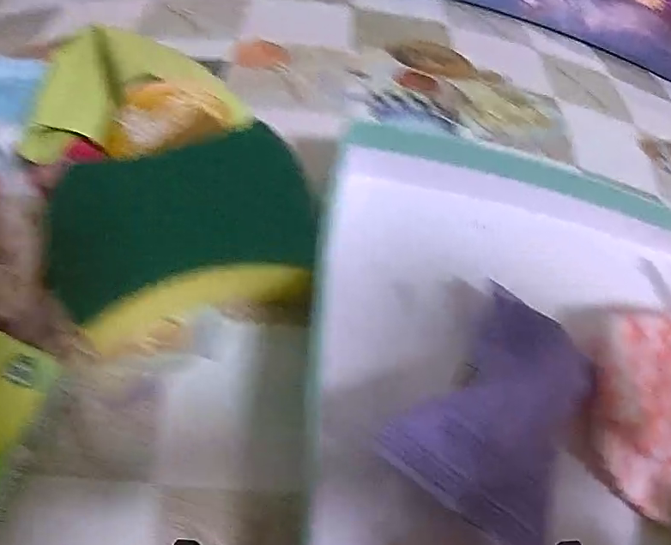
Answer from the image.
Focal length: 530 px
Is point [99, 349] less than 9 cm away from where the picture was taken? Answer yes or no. no
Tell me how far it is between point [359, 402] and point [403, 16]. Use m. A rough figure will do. Around 0.28 m, point to point.
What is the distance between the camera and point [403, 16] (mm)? Depth: 342 mm.
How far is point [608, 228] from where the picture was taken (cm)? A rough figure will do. 25 cm or so.
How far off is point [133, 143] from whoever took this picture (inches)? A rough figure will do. Approximately 8 in.
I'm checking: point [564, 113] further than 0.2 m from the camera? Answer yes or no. yes
